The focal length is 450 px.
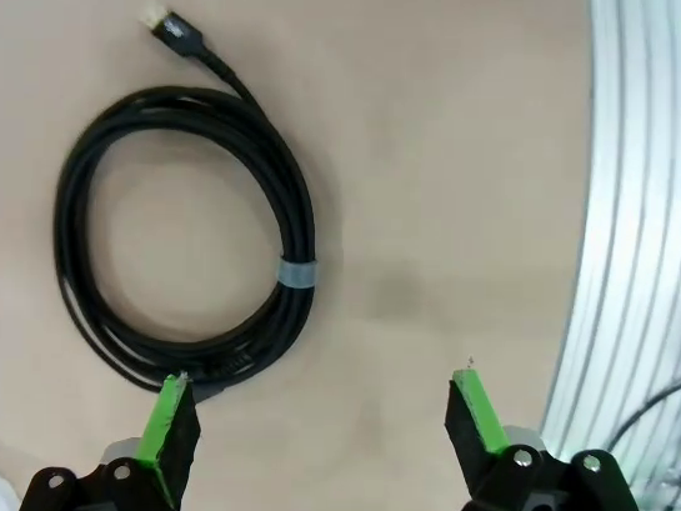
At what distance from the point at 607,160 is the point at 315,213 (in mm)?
270

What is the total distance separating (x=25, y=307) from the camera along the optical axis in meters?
0.227

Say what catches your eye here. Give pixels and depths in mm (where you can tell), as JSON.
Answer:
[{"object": "grey band", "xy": [296, 272]}, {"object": "bench", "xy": [449, 146], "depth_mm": 192}]

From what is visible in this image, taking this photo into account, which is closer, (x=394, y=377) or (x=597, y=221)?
(x=394, y=377)

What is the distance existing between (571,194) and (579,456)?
135mm

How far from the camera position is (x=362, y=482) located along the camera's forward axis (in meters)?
0.239

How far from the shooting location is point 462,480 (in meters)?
0.236

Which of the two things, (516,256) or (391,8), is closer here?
(391,8)

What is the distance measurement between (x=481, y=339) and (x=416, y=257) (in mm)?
53

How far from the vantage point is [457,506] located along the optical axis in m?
0.241

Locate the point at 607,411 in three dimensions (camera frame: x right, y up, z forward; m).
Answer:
(0.270, -0.154, 0.381)

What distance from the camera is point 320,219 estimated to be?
7.99 inches

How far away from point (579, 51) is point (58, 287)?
29.7 centimetres

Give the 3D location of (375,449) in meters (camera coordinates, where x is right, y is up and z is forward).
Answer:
(0.020, -0.106, 0.232)

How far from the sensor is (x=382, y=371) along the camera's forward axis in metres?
0.220

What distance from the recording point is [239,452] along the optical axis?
240 mm

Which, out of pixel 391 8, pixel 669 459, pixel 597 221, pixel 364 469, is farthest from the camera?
pixel 669 459

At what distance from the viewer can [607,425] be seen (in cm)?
38.5
